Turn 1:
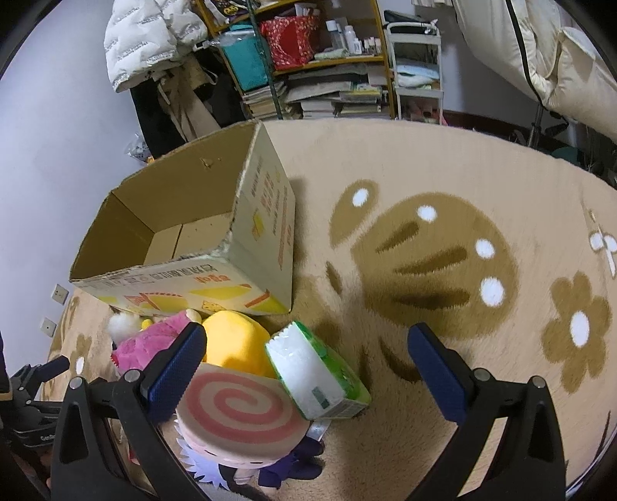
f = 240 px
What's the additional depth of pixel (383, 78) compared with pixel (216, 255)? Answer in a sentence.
It's 629 millimeters deeper.
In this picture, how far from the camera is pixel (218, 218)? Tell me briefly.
Around 292 millimeters.
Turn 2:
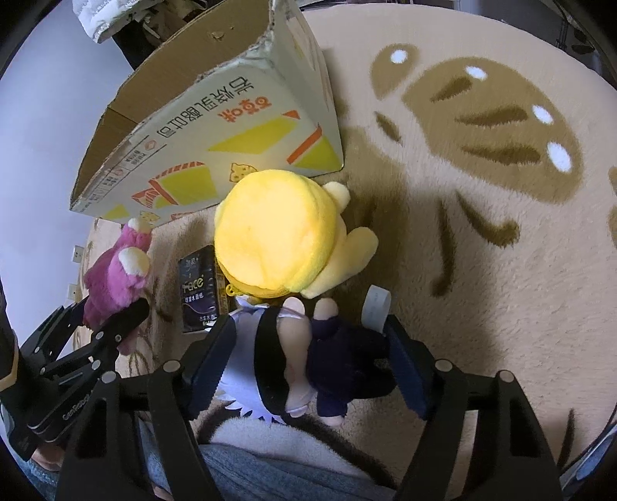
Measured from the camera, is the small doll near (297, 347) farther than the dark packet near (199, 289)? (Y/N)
N
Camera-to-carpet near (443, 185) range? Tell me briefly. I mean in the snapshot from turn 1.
Approximately 235 millimeters.
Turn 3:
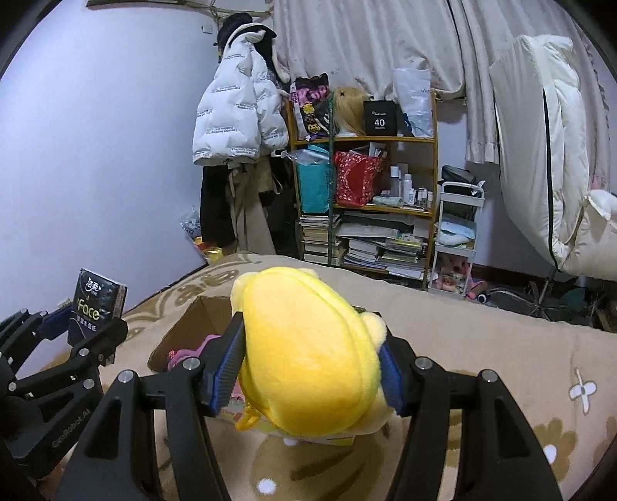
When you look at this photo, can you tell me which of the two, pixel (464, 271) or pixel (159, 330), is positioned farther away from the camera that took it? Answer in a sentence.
I think pixel (464, 271).
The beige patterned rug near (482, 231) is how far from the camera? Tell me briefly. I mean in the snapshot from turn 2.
Depth: 113 millimeters.
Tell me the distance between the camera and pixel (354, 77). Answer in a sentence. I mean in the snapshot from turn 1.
The depth is 797 millimeters.
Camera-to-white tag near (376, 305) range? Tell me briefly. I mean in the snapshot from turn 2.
105 millimeters.
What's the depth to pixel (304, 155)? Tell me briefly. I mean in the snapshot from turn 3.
Around 1041 millimeters.
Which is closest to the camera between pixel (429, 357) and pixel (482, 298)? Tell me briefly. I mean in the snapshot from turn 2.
Looks like pixel (429, 357).
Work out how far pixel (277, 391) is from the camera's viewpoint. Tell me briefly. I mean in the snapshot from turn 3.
84 millimeters, roughly.
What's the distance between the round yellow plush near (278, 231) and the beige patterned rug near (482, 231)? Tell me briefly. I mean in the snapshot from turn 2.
roughly 120 millimeters
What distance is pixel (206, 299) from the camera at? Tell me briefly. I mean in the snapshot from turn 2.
About 160 millimeters from the camera.
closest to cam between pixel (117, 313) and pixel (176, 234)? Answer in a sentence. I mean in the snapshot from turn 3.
Pixel (117, 313) is closer.
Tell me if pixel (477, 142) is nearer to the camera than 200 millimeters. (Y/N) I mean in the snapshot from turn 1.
N
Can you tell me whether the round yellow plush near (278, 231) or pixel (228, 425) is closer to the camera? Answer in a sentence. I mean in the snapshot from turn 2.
The round yellow plush near (278, 231) is nearer.
